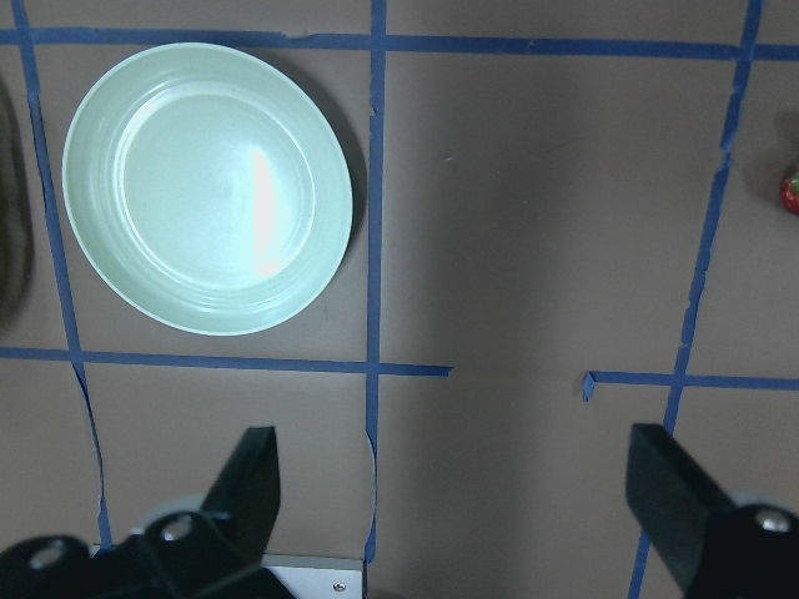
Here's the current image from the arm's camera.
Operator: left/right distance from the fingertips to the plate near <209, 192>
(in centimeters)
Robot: 15.8 cm left
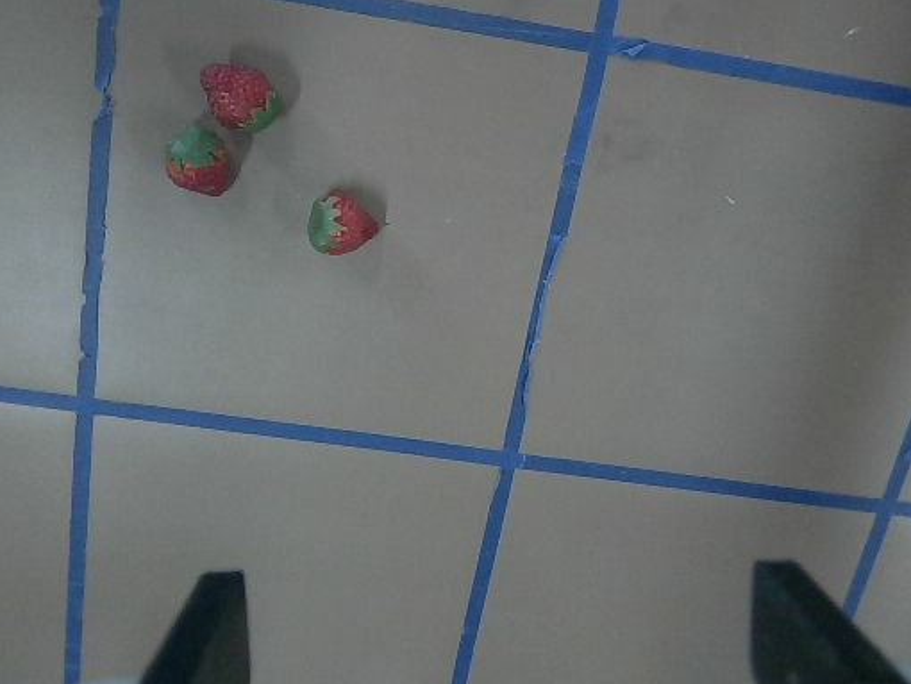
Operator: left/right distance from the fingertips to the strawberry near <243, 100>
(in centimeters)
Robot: 10.3 cm left
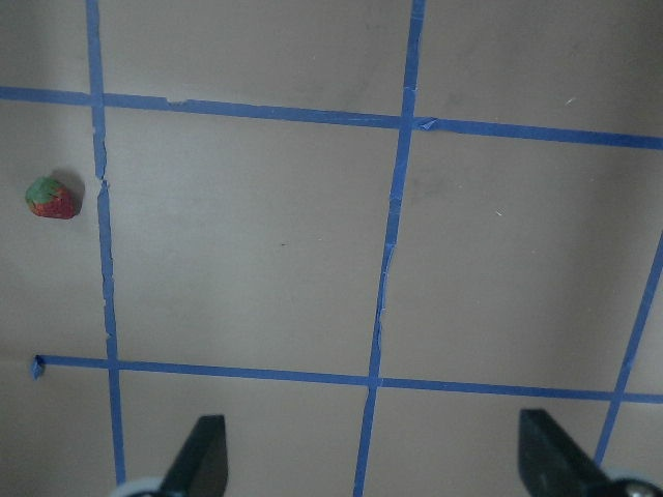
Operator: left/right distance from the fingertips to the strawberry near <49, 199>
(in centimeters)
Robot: 23.3 cm left
